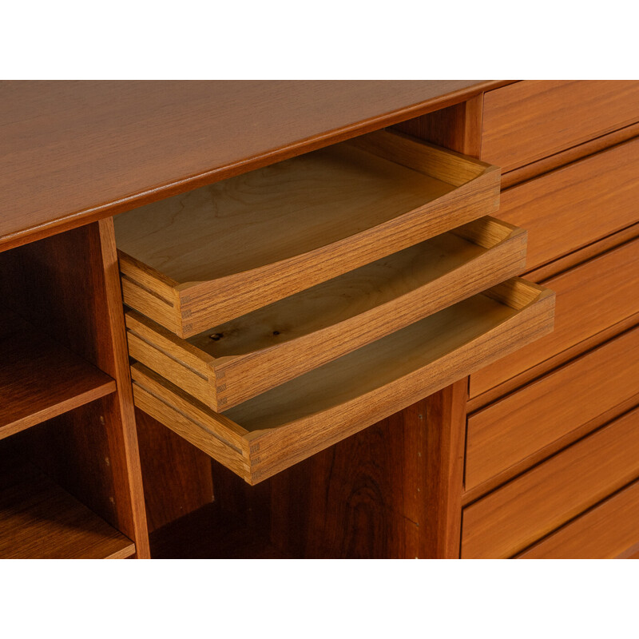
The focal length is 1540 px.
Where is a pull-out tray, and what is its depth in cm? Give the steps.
Position in the image: (352, 383)
Edges: (189, 441), (553, 310)
Size in the image = √((553 − 189)² + (441 − 310)²) = 387 px
Actual size ≈ 49.0 cm
Depth = focal length × actual size ÷ size in the image = 1540 × 49.0 ÷ 387 = 195.0 cm
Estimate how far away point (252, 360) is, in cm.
178.0
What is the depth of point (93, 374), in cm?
182.2
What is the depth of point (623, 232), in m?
2.352
